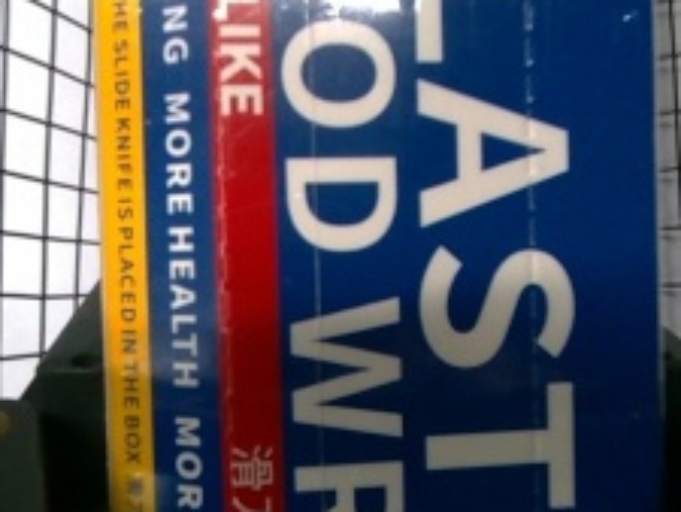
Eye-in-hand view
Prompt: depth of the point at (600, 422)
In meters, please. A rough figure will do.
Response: 0.06 m

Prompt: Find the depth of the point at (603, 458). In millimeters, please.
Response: 63 mm

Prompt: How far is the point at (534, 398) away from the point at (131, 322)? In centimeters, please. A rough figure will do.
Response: 4 cm

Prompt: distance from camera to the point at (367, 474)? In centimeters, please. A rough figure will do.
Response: 6 cm

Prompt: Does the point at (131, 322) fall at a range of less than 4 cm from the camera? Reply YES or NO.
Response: NO

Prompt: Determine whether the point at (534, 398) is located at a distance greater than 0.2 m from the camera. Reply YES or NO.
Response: NO

